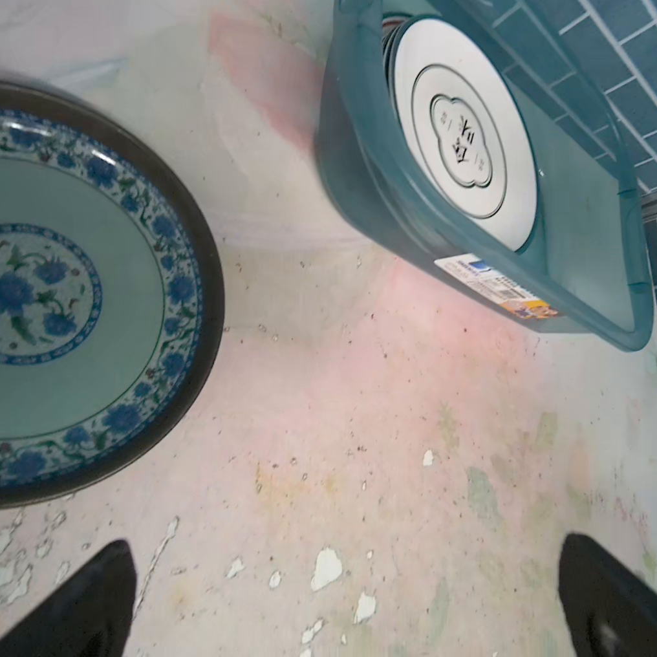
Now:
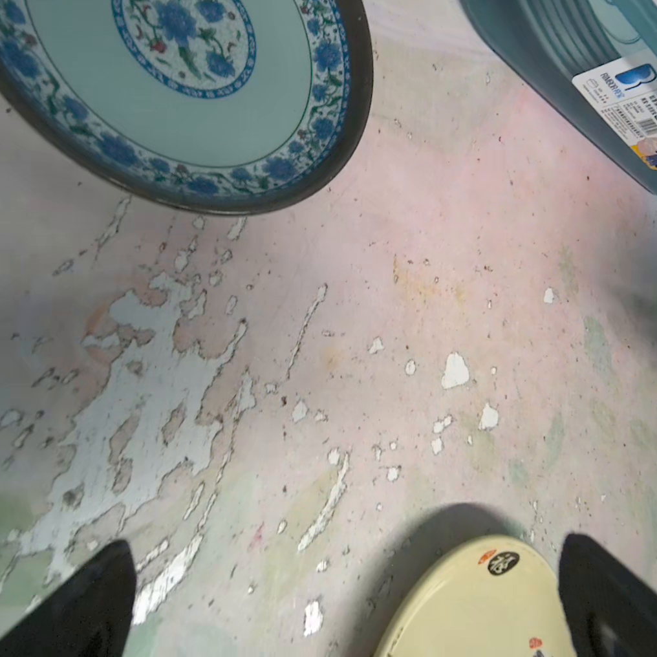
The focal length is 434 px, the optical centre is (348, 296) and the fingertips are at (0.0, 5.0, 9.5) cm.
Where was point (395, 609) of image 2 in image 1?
out of view
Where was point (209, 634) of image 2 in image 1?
out of view
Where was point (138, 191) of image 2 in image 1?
out of view
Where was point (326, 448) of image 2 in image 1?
out of view
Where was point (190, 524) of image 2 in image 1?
out of view
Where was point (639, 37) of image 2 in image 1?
[475, 248]
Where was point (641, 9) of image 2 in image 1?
[465, 234]
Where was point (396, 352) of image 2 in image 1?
[259, 567]
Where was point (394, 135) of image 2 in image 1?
[258, 341]
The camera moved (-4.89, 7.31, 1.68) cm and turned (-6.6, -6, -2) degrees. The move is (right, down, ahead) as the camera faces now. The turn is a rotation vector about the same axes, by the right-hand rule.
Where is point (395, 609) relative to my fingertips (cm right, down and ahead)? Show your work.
In image 1: out of view, so can't triangulate
Depth by eye ≈ 19.9 cm
Right of the camera ≈ 2.2 cm
Down from the camera ≈ 13.4 cm
Offset = (right, down, depth) - fingertips = (2.2, 13.4, 19.9) - (0.0, 5.0, 9.5) = (2.2, 8.4, 10.4) cm
Between the fingers? no
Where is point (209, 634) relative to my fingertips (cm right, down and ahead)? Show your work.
In image 1: out of view, so can't triangulate
Depth by eye ≈ 15.5 cm
Right of the camera ≈ -4.9 cm
Down from the camera ≈ 11.3 cm
Offset = (right, down, depth) - fingertips = (-4.9, 11.3, 15.5) - (0.0, 5.0, 9.5) = (-4.9, 6.3, 6.0) cm
Between the fingers? no
